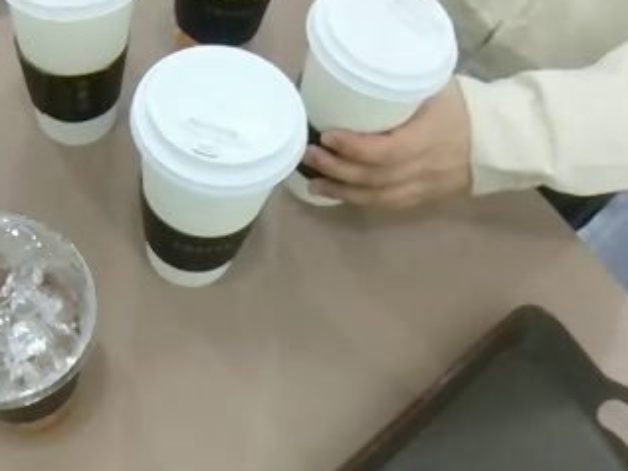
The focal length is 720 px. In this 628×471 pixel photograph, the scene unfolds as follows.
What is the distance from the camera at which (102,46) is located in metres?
0.41

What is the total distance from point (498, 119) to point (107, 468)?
0.34 metres

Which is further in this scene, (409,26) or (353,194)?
(353,194)

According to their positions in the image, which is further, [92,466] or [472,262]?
[472,262]

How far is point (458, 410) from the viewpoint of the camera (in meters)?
0.48

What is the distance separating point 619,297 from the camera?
1.879 ft

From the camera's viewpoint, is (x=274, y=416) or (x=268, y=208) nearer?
(x=274, y=416)

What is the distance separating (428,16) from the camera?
0.41 meters

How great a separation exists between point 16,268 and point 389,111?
0.23 metres

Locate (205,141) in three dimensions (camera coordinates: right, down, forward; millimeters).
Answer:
(-51, -45, 335)

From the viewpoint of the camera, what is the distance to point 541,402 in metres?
0.51

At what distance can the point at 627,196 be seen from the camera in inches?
75.40

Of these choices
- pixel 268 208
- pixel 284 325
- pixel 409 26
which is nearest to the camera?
pixel 409 26

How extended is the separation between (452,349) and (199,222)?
22.4 cm

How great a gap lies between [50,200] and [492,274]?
33.4cm

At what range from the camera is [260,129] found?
346 millimetres

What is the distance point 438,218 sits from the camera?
55.7cm

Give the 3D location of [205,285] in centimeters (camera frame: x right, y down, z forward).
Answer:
(-7.4, 3.4, 48.2)

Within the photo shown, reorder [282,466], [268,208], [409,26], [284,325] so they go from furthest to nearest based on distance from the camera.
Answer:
[268,208] → [284,325] → [282,466] → [409,26]

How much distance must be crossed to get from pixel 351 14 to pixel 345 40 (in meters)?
0.02

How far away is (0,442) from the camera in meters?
0.40

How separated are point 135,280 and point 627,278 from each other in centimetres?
162.6

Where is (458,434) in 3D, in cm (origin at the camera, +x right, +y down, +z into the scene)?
(10.2, 13.5, 47.7)
